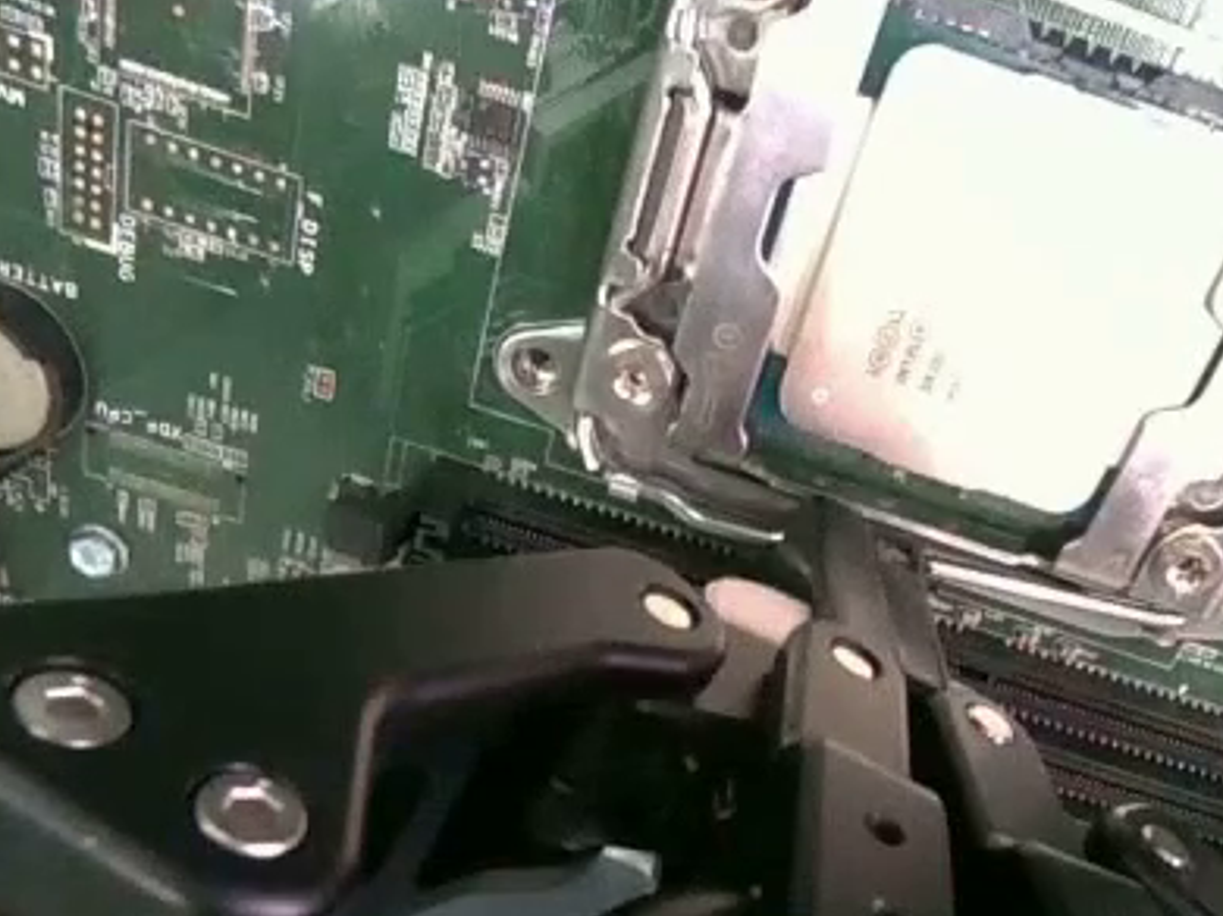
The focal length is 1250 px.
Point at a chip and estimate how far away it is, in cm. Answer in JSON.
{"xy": [1058, 290], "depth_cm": 13.3}
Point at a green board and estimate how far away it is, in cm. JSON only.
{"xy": [296, 368], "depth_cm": 15.5}
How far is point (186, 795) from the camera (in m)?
0.069
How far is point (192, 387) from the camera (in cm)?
15.7
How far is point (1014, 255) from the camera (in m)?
0.131
